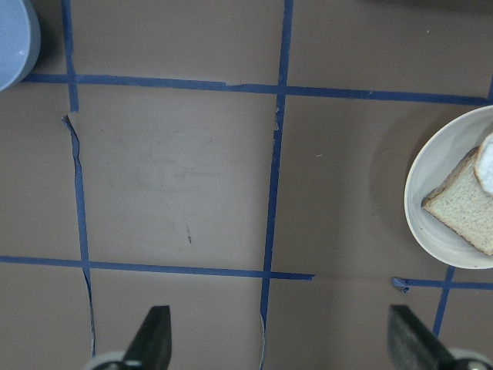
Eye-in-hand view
Prompt: Tell me which way, left or right, the TCP should go for the bread located at x=459, y=202.
Response: right

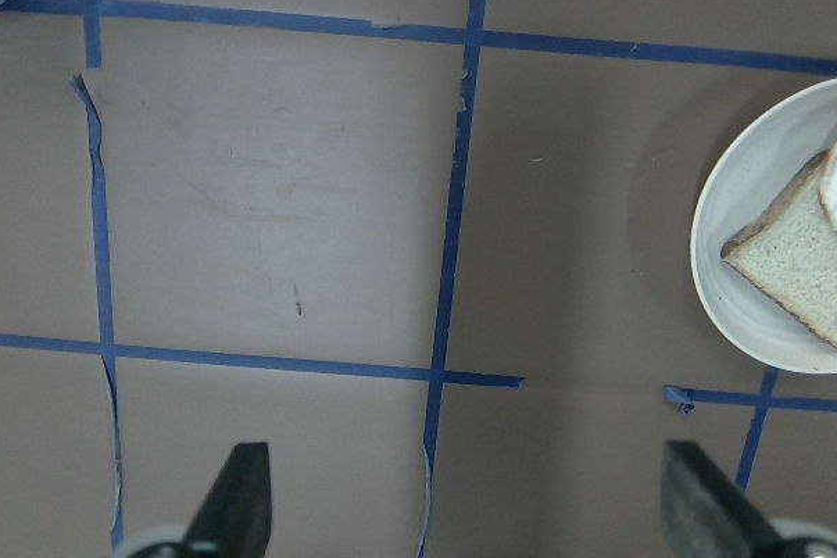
Prompt: Tell me which way, left or right, the TCP should go for the bread located at x=790, y=253.
Response: right

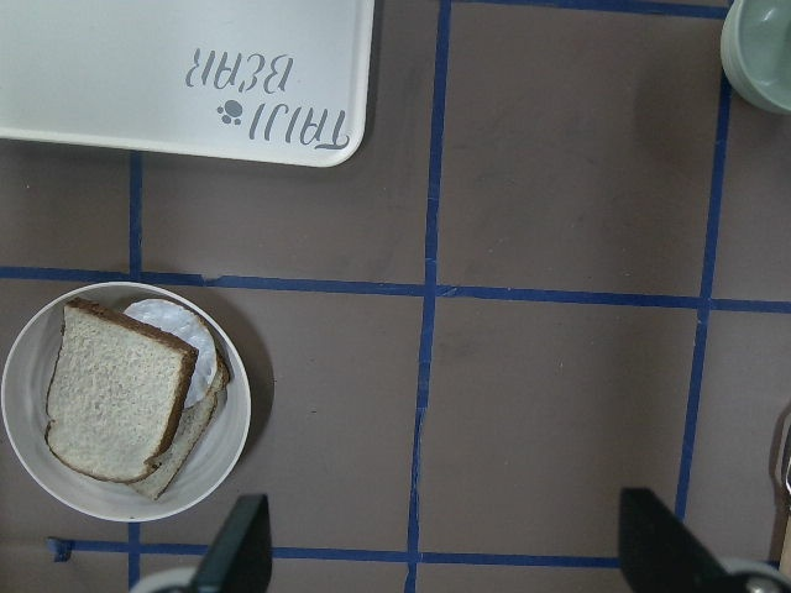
Prompt: Tell me which way, left or right, the TCP should go for the bread located at x=119, y=386.
Response: left

